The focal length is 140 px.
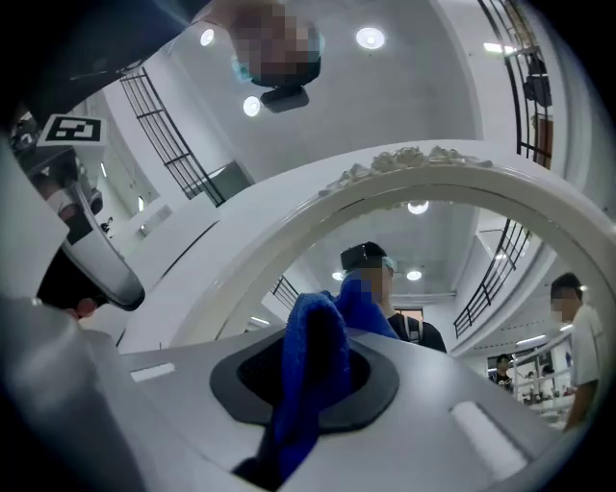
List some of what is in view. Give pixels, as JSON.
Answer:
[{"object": "cloth", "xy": [305, 384]}]

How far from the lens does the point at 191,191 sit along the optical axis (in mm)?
3037

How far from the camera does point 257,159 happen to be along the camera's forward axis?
3.947 m

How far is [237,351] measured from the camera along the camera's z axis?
59 millimetres

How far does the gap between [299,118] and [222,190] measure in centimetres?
284.1

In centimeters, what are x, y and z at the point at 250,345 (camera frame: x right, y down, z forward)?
(-3.1, 5.2, 6.7)

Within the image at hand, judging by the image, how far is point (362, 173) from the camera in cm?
24.2

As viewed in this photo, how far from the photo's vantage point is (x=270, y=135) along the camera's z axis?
132.49 inches

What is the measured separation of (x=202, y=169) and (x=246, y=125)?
175.1 centimetres

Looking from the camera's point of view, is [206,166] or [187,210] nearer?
[187,210]

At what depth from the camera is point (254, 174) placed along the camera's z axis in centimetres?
432.2

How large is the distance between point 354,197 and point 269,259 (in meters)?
0.182

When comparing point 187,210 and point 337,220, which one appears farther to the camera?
point 187,210

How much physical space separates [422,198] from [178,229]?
1.258 meters

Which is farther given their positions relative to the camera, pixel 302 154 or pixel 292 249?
pixel 302 154

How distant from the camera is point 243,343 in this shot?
0.223 ft

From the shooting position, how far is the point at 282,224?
233mm

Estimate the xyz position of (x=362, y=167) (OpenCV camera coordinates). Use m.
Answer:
(0.102, -0.155, 0.247)
